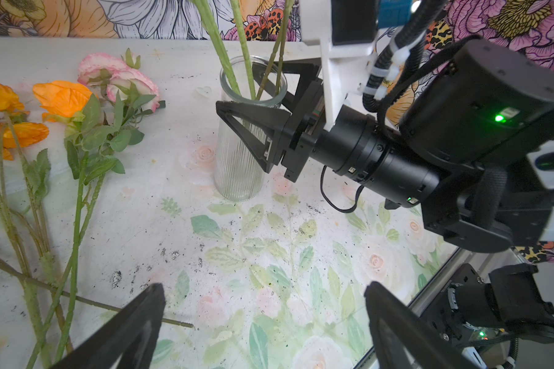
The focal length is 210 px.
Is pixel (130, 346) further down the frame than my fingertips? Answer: Yep.
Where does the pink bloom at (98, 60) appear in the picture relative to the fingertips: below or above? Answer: The pink bloom at (98, 60) appears above the fingertips in the picture.
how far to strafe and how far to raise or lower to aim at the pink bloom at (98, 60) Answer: In the plane perpendicular to the gripper's axis, the tool must move to align with the pink bloom at (98, 60) by 268 millimeters left and 96 millimeters up.
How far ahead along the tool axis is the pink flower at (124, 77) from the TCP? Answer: Only counting the approach direction, the pink flower at (124, 77) is forward of the fingertip plane by 308 millimeters.
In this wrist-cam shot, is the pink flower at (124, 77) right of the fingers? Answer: nope
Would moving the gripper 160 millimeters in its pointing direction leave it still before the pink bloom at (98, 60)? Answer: yep
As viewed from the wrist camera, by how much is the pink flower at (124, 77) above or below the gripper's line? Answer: In the gripper's frame, the pink flower at (124, 77) sits relative to its pointing line, up or down, at 73 millimeters up.
